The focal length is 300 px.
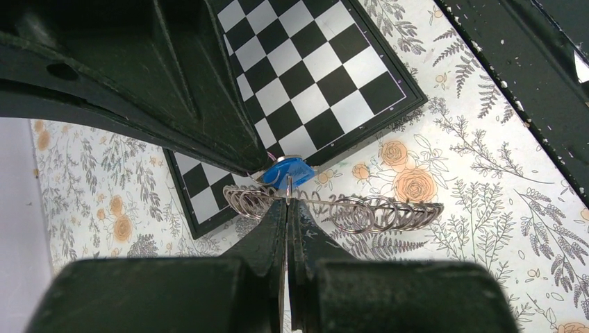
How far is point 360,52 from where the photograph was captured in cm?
32.4

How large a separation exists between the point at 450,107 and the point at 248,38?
258mm

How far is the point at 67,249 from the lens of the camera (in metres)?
0.508

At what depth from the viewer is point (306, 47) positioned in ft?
1.150

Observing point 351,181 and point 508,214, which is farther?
point 351,181

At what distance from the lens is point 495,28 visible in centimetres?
29.3

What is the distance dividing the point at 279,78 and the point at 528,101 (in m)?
0.256

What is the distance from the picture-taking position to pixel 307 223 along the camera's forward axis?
0.357 feet

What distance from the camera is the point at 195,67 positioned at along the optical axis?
128 millimetres

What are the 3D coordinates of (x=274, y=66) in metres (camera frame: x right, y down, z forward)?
(-0.027, -0.126, 0.365)

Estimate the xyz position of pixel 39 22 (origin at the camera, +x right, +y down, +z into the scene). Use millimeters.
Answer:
(-79, -45, 91)

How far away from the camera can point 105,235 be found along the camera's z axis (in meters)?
0.474

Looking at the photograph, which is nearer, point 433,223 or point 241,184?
point 433,223

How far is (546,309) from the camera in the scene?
251 mm

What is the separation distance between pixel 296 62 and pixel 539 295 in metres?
0.329

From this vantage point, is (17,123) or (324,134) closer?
(324,134)

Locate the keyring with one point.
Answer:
(361, 211)

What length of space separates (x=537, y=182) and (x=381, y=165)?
13.8cm
